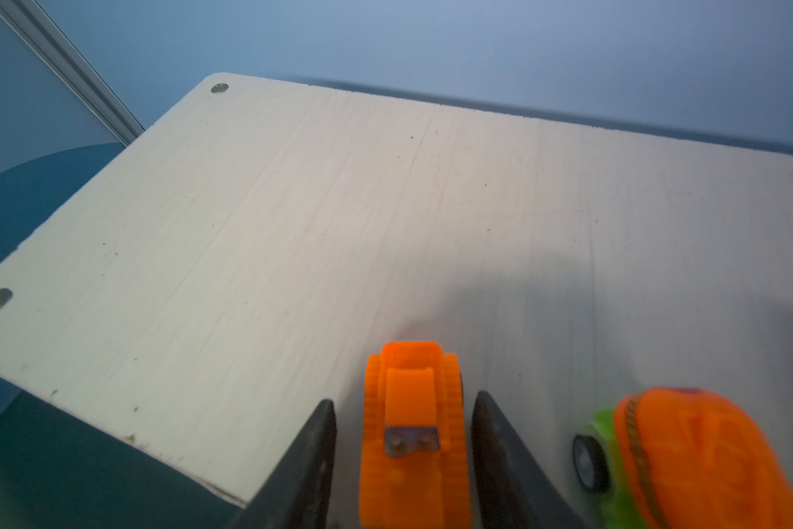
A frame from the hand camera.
What is the 3D position of the orange-and-green car relative to the camera, given as x, y, z in centimeters with axes x forward, y left, z up?
(5.9, -6.1, -4.1)

How far and in which direction is the orange tracked vehicle from the gripper's fingertips? Give it as x, y, z in centimeters using camera axes x forward, y left, z up.
(-2.6, -0.5, 0.9)

